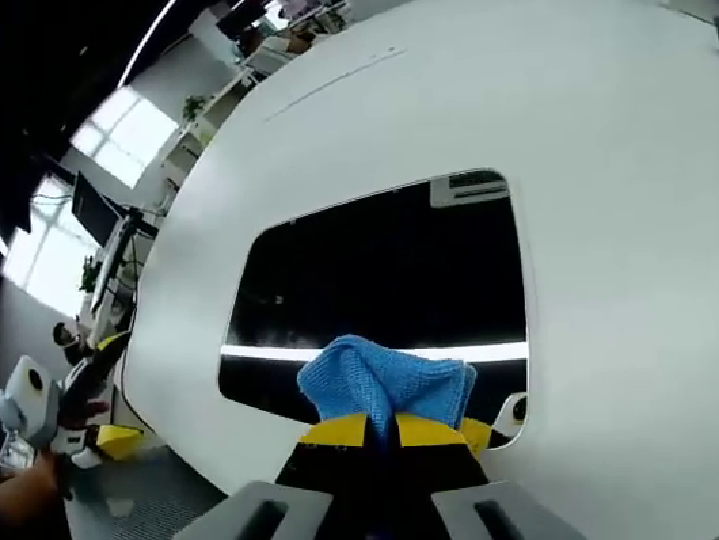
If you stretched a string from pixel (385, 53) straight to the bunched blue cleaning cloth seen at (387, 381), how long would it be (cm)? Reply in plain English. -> The 3D distance between pixel (385, 53) and the bunched blue cleaning cloth seen at (387, 381) comes to 51.8 centimetres.
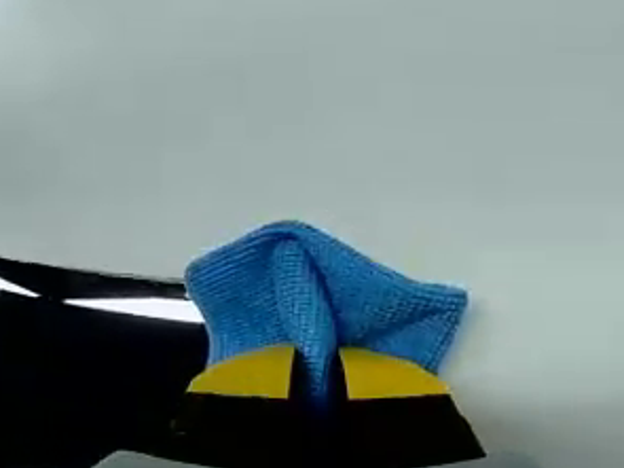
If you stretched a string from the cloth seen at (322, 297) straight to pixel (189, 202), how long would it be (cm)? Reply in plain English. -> The 3D distance between the cloth seen at (322, 297) and pixel (189, 202) comes to 9.7 centimetres.
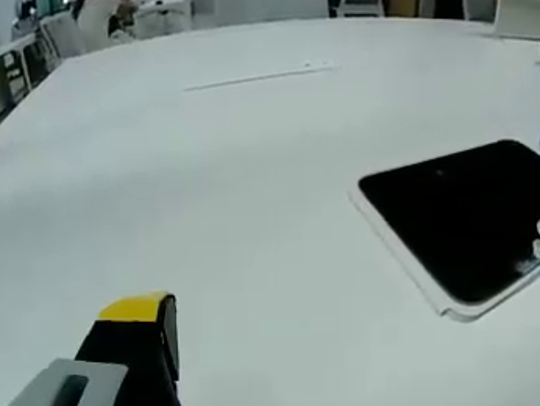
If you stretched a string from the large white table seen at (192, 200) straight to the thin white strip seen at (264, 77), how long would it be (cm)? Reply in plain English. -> The 3D distance between the large white table seen at (192, 200) and the thin white strip seen at (264, 77) comes to 35.6 centimetres.
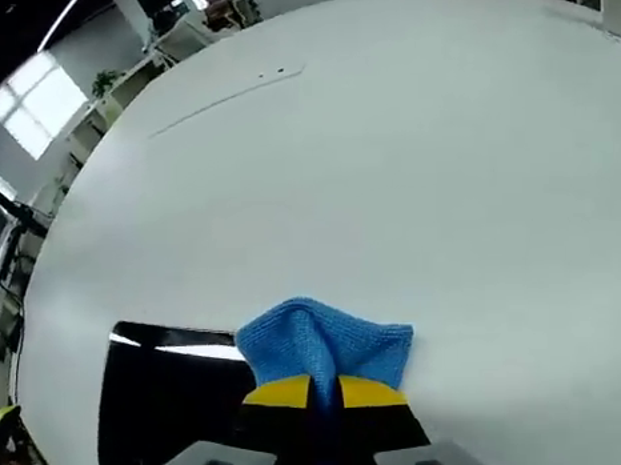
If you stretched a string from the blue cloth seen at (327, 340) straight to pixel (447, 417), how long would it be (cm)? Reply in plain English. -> The 3D distance between the blue cloth seen at (327, 340) and pixel (447, 417) comes to 7.3 centimetres.
